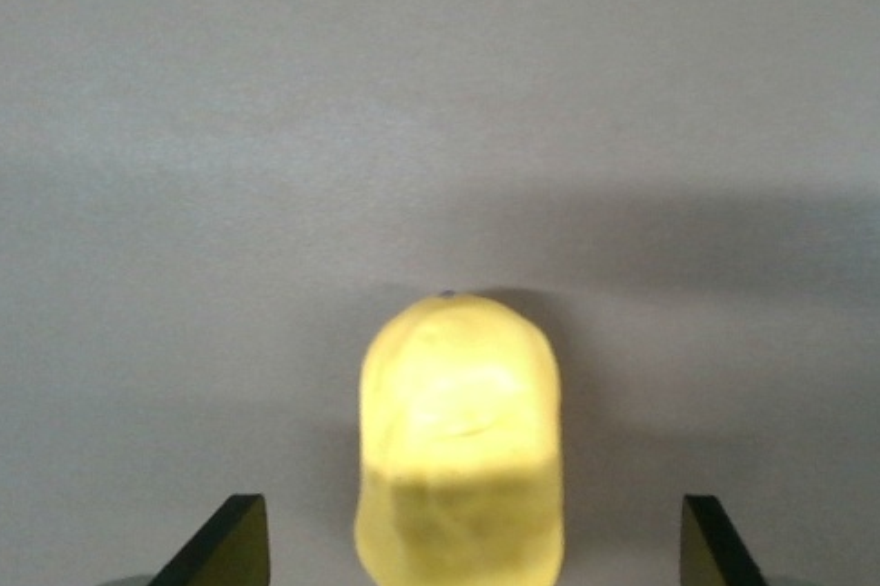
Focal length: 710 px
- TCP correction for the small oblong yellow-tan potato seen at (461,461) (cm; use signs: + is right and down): [-0.1, -2.5]
